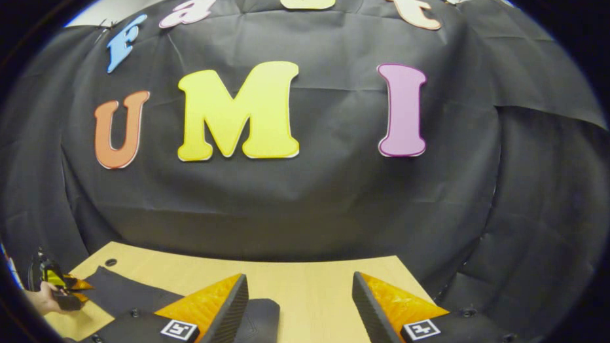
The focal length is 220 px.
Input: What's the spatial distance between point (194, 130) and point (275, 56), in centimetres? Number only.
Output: 32.9
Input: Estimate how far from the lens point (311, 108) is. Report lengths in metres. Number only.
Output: 0.527
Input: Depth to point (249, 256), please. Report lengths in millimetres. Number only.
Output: 594
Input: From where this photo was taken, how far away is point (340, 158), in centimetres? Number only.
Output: 54.2
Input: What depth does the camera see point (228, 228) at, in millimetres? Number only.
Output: 570
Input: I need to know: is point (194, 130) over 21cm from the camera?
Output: yes
